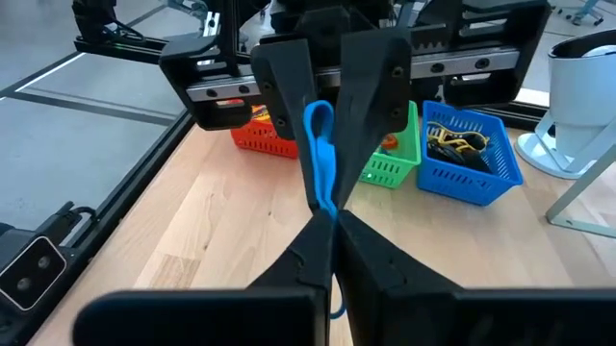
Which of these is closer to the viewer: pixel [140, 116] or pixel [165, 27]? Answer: pixel [140, 116]
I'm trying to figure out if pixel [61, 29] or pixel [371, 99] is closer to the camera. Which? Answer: pixel [371, 99]
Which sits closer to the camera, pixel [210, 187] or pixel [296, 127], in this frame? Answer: pixel [296, 127]
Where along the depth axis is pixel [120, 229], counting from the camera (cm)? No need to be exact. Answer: 31
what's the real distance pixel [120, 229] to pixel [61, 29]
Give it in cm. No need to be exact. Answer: 314
